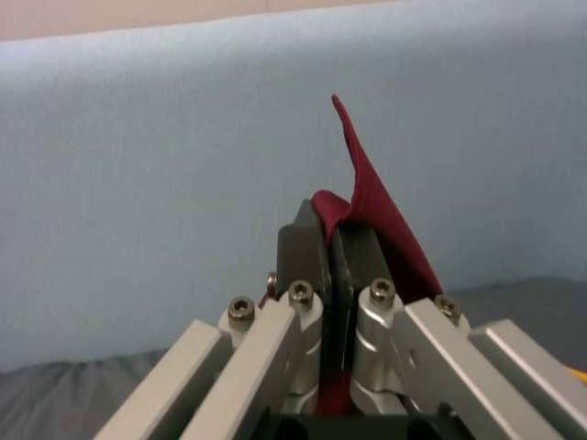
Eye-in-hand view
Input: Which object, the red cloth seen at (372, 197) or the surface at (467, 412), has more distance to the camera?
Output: red cloth seen at (372, 197)
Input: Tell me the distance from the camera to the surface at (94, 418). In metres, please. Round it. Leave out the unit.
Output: 0.41
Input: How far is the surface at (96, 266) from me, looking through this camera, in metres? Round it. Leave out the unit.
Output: 0.48
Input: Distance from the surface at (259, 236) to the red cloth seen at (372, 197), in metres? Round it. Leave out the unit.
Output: 0.38
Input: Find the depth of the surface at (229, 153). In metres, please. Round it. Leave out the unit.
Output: 0.44
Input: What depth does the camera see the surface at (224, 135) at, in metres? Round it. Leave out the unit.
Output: 0.43
